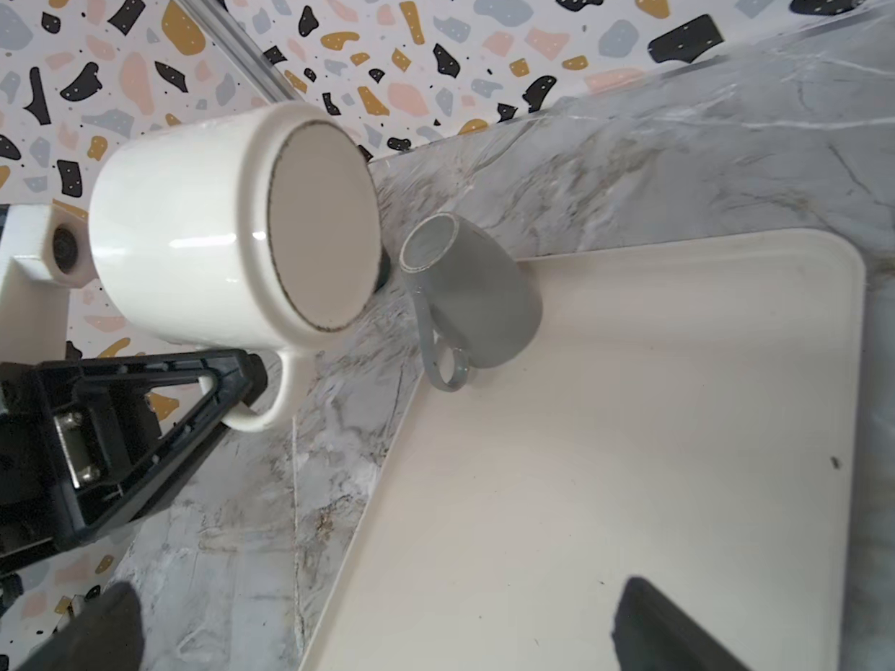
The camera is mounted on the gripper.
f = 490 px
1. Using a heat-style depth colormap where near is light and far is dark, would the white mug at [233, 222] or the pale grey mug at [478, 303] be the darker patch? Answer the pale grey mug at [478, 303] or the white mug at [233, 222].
the pale grey mug
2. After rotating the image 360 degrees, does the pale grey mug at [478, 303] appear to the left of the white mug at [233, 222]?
no
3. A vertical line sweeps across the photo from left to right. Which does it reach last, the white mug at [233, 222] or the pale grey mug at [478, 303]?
the pale grey mug
